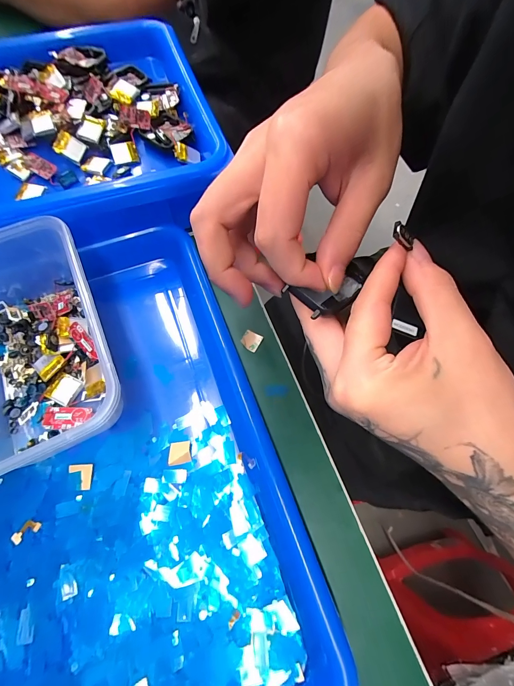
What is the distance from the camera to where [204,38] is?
23.33 inches

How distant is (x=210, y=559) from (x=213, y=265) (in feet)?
0.551

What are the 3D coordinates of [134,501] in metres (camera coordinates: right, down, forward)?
(-0.077, 0.100, 0.188)

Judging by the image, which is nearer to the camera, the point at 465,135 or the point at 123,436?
the point at 123,436

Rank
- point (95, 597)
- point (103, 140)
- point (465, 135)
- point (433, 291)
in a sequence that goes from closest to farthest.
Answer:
1. point (433, 291)
2. point (95, 597)
3. point (465, 135)
4. point (103, 140)

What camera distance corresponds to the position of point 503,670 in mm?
363

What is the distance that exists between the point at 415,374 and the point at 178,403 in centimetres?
15.6

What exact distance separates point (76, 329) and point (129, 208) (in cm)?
10.2

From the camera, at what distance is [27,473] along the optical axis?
0.625 ft

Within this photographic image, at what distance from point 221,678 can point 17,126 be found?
41.5 centimetres

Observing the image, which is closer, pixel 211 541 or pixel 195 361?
pixel 211 541

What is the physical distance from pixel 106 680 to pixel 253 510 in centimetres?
10.5

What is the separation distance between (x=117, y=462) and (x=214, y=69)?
2.536 feet

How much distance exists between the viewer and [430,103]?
251mm

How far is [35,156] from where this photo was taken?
0.826ft

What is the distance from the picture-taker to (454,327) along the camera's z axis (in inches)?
5.38

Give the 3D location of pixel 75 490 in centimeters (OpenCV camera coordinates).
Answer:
(-11.5, 9.3, 18.9)

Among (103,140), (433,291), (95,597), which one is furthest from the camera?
(103,140)

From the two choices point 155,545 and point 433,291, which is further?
point 155,545

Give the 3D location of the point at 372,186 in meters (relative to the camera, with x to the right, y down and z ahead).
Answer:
(0.057, -0.078, 0.150)

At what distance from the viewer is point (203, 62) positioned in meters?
0.603

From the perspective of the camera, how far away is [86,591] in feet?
0.548

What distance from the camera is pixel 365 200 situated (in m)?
0.151
